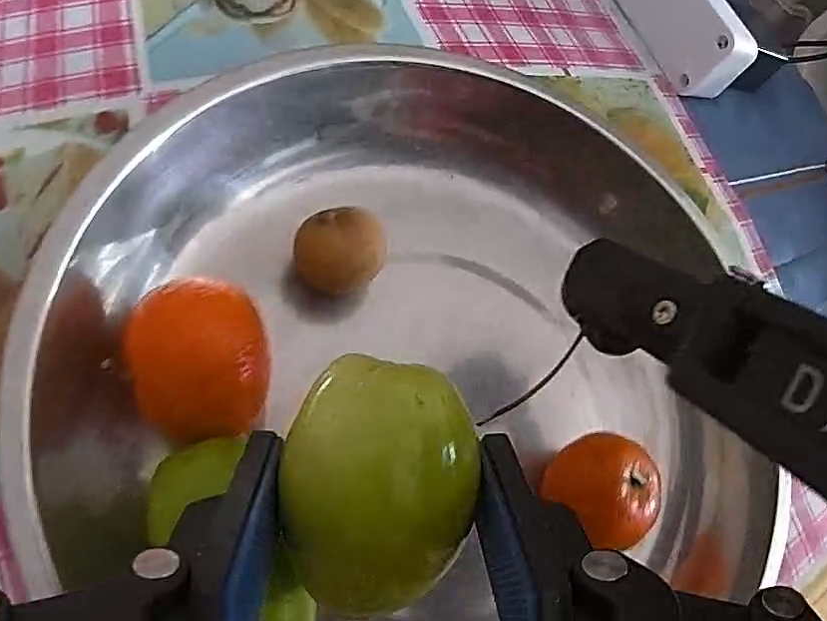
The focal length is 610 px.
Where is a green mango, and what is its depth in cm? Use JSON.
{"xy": [380, 464], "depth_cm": 9.9}
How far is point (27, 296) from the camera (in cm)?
12.9
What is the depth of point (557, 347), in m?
0.200
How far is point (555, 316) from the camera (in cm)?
20.4
